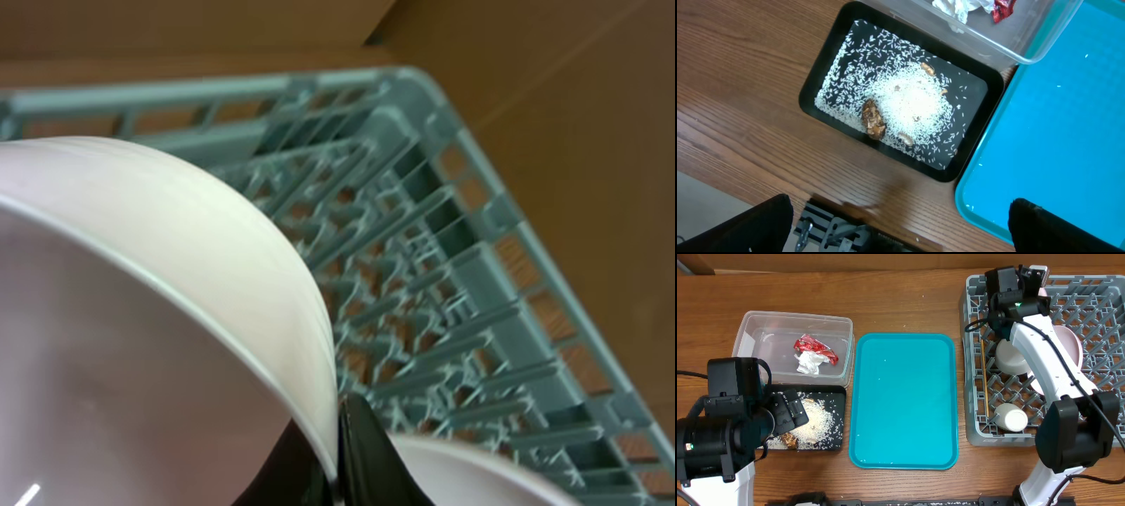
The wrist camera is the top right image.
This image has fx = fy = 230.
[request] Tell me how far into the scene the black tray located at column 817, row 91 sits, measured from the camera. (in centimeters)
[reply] 37.9
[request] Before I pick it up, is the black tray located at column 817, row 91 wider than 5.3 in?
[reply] Yes.
